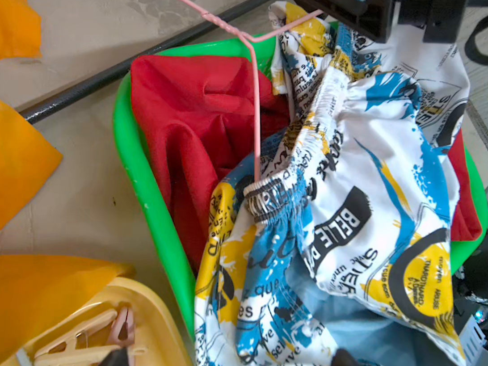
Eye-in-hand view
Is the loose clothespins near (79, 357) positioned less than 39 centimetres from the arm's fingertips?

Yep.

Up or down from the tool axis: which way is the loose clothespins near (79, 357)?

Down.

